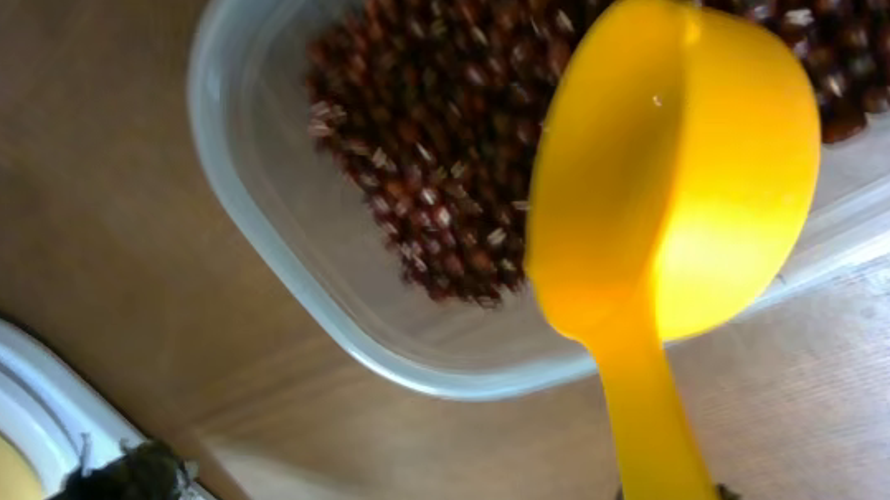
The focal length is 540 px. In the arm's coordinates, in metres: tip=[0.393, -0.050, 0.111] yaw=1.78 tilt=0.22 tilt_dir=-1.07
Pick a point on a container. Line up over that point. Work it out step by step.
Container: at (347, 276)
Spot straight below the gripper: (460, 278)
Offset right in the image ~ -0.048 m
Offset up in the image ~ -0.025 m
Image right, in the arm's axes = (cos(yaw), sin(yaw)) = (cos(1.78), sin(1.78)) = (-0.208, 0.978)
Image up, in the arm's axes = (-sin(yaw), cos(yaw)) = (-0.978, -0.208)
Move = offset right * image right + offset up * image up = -0.048 * (-0.208, 0.978) + (-0.025) * (-0.978, -0.208) = (0.034, -0.042) m
New position = tip + move = (0.393, -0.050) + (0.034, -0.042) = (0.427, -0.092) m
Length of the move = sqrt(0.034**2 + (-0.042)**2) = 0.054 m
Lined up to begin with (within 0.02 m)? 0.054 >= 0.02, so no
